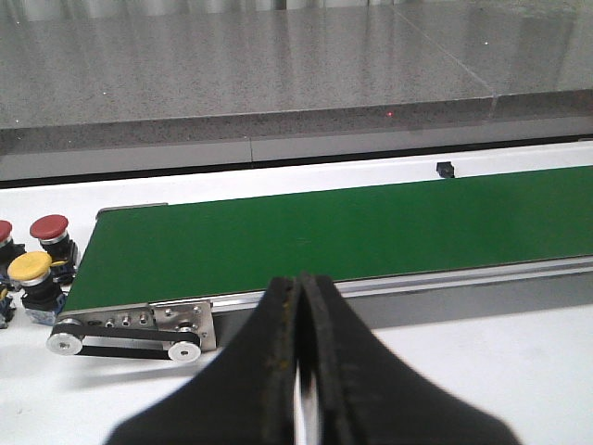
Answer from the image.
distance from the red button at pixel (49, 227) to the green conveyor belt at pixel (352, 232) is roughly 32.0 centimetres
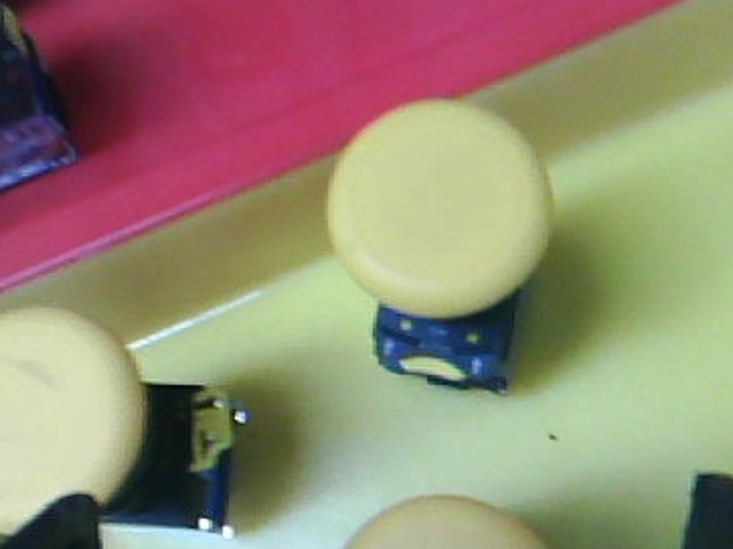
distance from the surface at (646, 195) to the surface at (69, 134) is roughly 14.7 centimetres
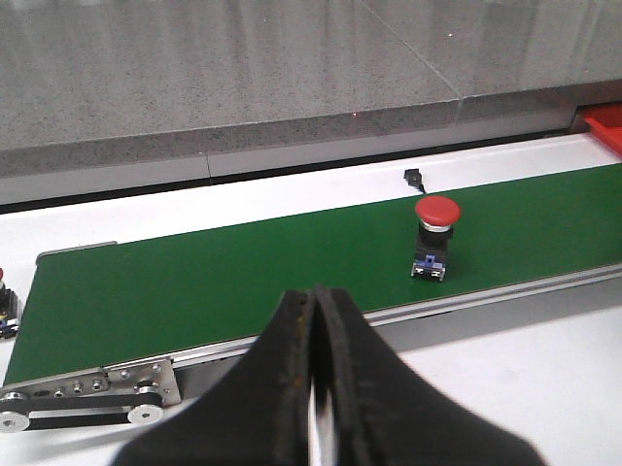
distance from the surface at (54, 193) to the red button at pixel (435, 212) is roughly 52.0 centimetres
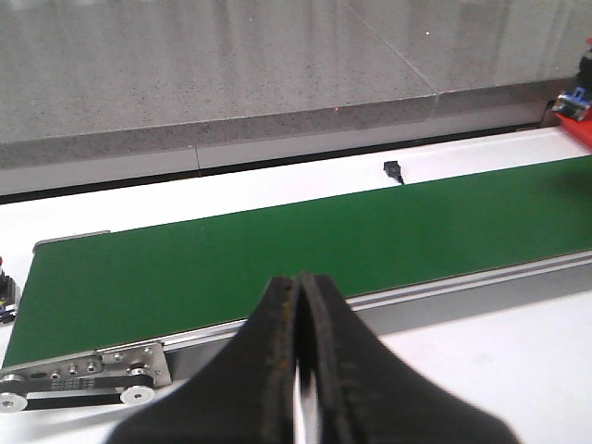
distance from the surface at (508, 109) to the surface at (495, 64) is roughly 8.2 centimetres
